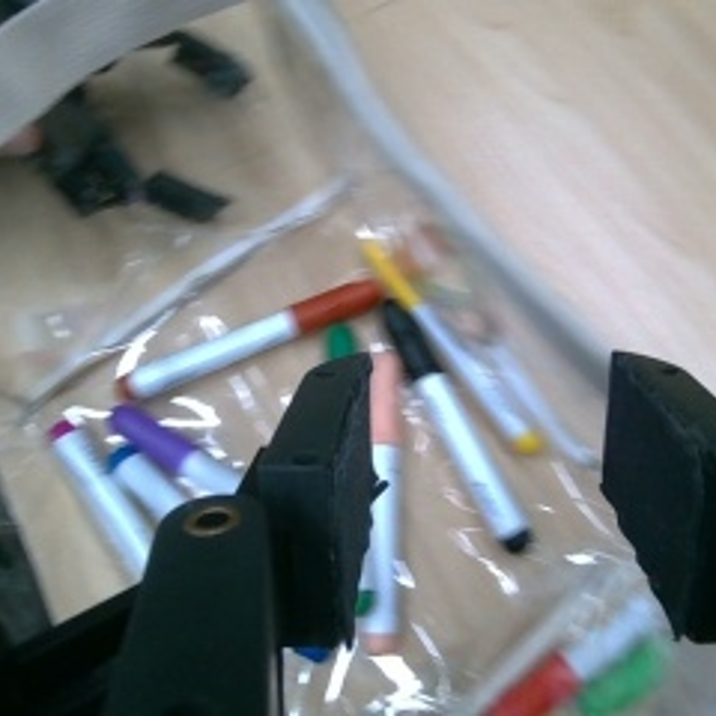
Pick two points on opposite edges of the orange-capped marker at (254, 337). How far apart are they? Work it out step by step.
Real size ~ 13.3 cm
Opposite edges: (121, 390), (376, 289)
Size in pixels = sqrt((376 - 121)**2 + (390 - 289)**2) = 274 px
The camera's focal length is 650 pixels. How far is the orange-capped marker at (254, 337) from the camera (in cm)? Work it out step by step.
Distance = focal length * real size / size in pixels = 650 * 13.3 / 274 = 31.6 cm
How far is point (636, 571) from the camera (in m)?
0.287
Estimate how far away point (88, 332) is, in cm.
33.0
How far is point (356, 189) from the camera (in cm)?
35.6
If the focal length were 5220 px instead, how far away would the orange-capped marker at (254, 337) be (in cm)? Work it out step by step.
Distance = focal length * real size / size in pixels = 5220 * 13.3 / 274 = 253.4 cm
